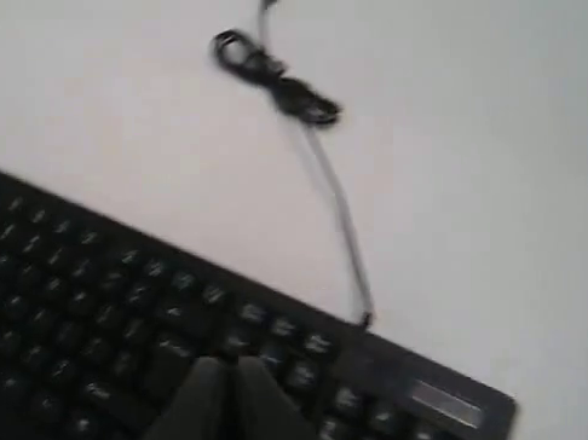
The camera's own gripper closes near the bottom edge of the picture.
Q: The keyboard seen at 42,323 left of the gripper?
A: Yes.
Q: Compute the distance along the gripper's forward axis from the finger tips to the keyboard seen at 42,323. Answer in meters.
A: 0.204m.
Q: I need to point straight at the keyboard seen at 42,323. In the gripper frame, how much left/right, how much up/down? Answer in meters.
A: Left by 0.098m / down by 0.075m.
